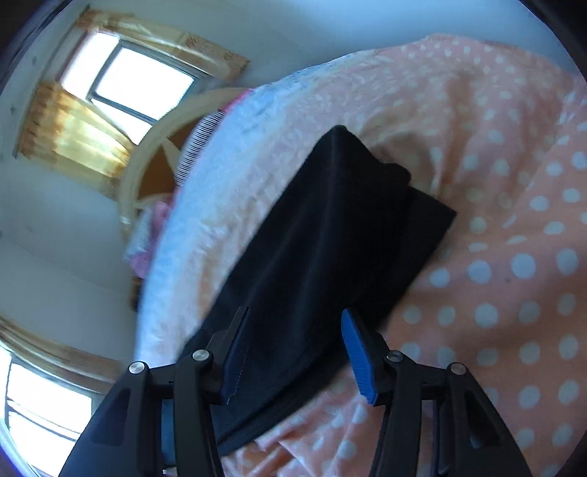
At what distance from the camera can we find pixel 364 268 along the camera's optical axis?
120 millimetres

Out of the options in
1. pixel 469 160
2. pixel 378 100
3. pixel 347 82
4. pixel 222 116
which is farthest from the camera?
pixel 222 116

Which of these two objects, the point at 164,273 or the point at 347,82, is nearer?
the point at 347,82

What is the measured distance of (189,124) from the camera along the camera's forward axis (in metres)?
1.426

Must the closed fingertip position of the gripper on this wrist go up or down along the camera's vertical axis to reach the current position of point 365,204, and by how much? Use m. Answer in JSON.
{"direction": "up", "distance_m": 0.062}

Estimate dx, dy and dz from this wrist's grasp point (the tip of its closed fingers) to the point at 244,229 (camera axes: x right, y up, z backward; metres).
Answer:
(-0.066, 0.065, -0.147)

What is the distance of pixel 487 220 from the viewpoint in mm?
83

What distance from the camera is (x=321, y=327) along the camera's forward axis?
4.79 inches

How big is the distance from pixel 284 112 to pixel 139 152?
1.677 meters

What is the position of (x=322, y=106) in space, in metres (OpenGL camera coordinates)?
(0.036, 0.198, -0.261)

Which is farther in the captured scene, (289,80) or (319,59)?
(319,59)

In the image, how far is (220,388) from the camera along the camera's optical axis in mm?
62

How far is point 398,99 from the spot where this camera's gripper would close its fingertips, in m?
0.198

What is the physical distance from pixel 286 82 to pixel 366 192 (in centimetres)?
57.0

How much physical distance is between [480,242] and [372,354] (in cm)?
7.7

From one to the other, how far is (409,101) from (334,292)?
0.559 ft

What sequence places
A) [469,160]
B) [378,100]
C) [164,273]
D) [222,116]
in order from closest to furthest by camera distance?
[469,160]
[378,100]
[164,273]
[222,116]

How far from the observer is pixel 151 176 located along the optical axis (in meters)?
1.518

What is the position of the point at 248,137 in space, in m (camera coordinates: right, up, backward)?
(-0.111, 0.269, -0.475)

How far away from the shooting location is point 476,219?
0.089 m

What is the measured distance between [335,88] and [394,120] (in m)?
0.170

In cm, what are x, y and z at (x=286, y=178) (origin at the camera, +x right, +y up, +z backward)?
(-1.1, 8.1, -24.3)

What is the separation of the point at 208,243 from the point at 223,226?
5.6cm

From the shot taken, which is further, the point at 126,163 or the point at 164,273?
the point at 126,163

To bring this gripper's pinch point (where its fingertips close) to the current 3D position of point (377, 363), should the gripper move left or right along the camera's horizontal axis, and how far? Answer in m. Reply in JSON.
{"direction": "right", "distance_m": 0.029}

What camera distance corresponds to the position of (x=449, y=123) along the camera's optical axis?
108mm

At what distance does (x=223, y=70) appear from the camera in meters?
1.247
